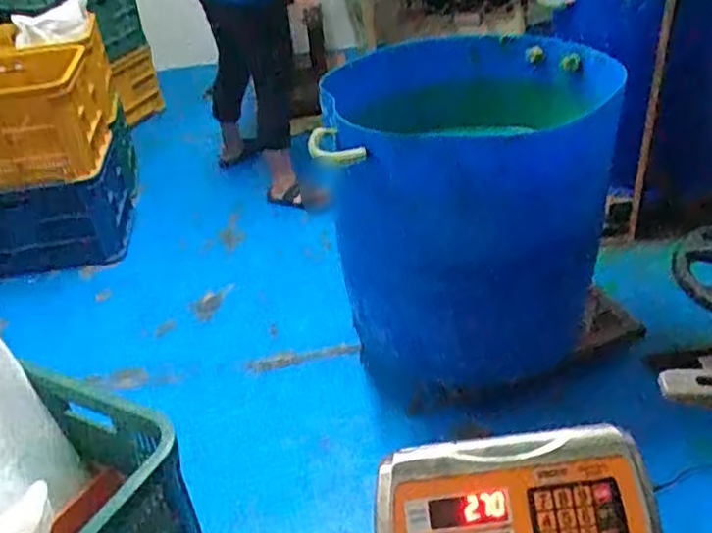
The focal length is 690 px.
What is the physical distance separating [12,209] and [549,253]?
4.963ft

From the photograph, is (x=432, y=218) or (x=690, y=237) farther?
(x=690, y=237)

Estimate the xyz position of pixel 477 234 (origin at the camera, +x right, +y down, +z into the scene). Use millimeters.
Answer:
(247, -65, 1406)

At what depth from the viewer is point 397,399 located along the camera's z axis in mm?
1605

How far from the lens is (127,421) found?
35.04 inches

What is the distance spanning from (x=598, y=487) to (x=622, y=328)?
0.991m

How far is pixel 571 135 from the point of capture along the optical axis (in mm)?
1264

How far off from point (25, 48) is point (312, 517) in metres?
1.566

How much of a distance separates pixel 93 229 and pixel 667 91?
67.07 inches

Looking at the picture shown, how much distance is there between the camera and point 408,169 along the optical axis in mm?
1335

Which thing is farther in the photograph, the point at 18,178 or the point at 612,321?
the point at 18,178

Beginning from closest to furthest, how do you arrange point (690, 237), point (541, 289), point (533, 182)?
point (533, 182) → point (541, 289) → point (690, 237)

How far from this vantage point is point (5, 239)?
214.2cm

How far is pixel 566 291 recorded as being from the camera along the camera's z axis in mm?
1487

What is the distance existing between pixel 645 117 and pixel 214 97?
1.403 m

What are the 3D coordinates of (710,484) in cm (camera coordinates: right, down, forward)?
(65.6, 40.4, 127.8)

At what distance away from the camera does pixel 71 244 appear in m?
2.209

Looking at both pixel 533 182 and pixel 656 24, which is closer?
pixel 533 182

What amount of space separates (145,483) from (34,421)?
227 mm

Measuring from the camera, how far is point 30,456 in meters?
0.886

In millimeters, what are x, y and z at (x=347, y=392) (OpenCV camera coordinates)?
(-21, 311, 1705)

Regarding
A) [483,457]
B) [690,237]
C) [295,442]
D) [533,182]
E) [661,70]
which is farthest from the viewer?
[690,237]

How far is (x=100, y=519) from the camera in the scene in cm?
72.1
